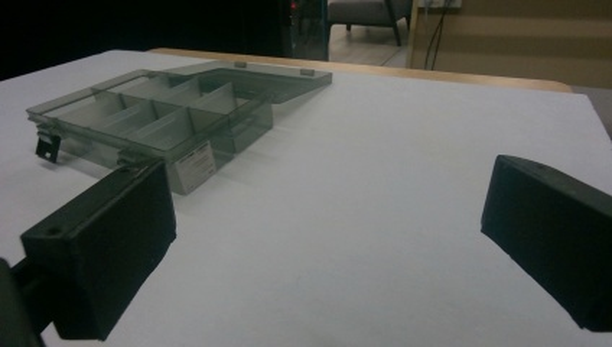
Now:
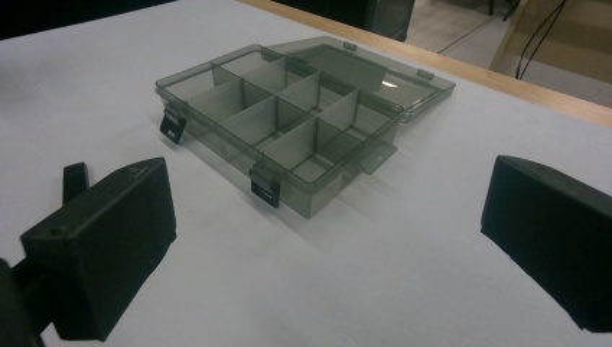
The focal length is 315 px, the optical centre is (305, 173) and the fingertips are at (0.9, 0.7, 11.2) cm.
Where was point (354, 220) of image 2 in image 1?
[231, 188]
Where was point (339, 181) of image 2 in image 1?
[211, 155]
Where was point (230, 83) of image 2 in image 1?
[107, 99]
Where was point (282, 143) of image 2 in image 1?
[150, 130]
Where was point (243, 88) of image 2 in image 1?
[123, 103]
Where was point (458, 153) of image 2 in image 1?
[334, 121]
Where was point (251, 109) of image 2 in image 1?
[124, 112]
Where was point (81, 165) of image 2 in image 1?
out of view
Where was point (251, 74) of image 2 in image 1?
[131, 89]
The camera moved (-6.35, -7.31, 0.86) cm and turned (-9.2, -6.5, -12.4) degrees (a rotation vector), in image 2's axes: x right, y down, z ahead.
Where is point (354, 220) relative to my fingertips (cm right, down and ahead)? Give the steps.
Match in image 1: (231, 188)
Lens distortion: small
Corrected for the turn = (231, 188) rotated by (9.2, 6.5, 12.4) degrees = (271, 126)
Disparity in y = 126 − 220 = -94 px
Pixels from centre = 126 − 173 = -47 px
Depth = (focal length × move down − pixels from centre × move ahead) ÷ disparity = (315 × (-7.31) − (-47) × 0.86) ÷ (-94) = (-2302.65 − (-40.42)) ÷ (-94) = -2262.23 ÷ (-94) = 24.1 cm
Right of the camera = (x − centre x) × depth ÷ focal length = (354 − 305) × 24.1 ÷ 315 = 3.7 cm
Down from the camera = (y − centre y) × depth ÷ focal length = (220 − 173) × 24.1 ÷ 315 = 3.6 cm
Offset = (right, down, depth) − fingertips = (3.7, 3.6, 24.1) − (0.9, 0.7, 11.2) = (2.8, 2.9, 12.9) cm
Between the fingers? no
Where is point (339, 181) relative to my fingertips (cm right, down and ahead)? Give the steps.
Match in image 1: (211, 155)
Lens distortion: small
Corrected for the turn = (211, 155) rotated by (9.2, 6.5, 12.4) degrees = (258, 89)
Disparity in y = 89 − 181 = -92 px
Pixels from centre = 89 − 173 = -84 px
Depth = (focal length × move down − pixels from centre × move ahead) ÷ disparity = (315 × (-7.31) − (-84) × 0.86) ÷ (-92) = (-2302.65 − (-72.24)) ÷ (-92) = -2230.41 ÷ (-92) = 24.2 cm
Right of the camera = (x − centre x) × depth ÷ focal length = (339 − 305) × 24.2 ÷ 315 = 2.6 cm
Down from the camera = (y − centre y) × depth ÷ focal length = (181 − 173) × 24.2 ÷ 315 = 0.6 cm
Offset = (right, down, depth) − fingertips = (2.6, 0.6, 24.2) − (0.9, 0.7, 11.2) = (1.7, -0.1, 13.0) cm
Between the fingers? no
